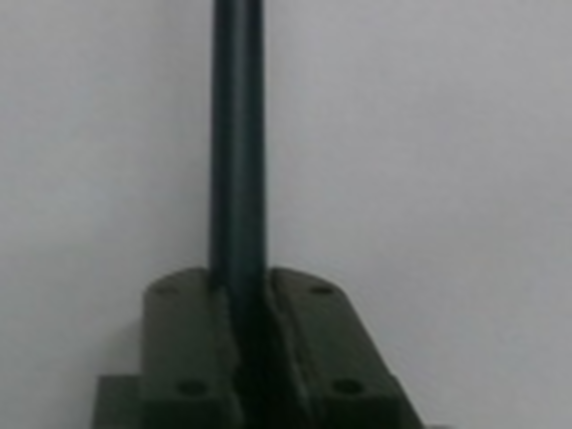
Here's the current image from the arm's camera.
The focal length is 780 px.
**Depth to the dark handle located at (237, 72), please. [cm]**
9.1cm.

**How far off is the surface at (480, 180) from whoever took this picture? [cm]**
14.0cm.

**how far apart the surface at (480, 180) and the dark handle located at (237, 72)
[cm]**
6.3cm.

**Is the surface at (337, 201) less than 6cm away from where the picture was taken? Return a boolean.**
False

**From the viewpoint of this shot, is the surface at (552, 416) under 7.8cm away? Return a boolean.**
False

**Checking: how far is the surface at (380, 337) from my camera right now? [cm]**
12.9cm.

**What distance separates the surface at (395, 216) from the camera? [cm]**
13.4cm.

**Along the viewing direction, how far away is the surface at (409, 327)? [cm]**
13.1cm.

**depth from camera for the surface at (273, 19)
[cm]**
13.2cm.

